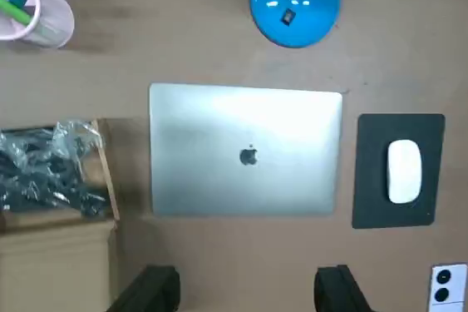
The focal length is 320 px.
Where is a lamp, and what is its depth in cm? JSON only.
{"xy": [295, 2], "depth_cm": 48.9}
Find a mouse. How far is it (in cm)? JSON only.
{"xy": [403, 170], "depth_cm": 54.9}
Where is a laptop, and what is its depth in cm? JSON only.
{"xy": [245, 151], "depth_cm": 52.5}
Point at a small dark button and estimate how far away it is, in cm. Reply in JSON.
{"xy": [288, 17], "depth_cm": 46.4}
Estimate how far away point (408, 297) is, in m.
0.631
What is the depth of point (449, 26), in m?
0.534
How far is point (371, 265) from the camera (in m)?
0.605
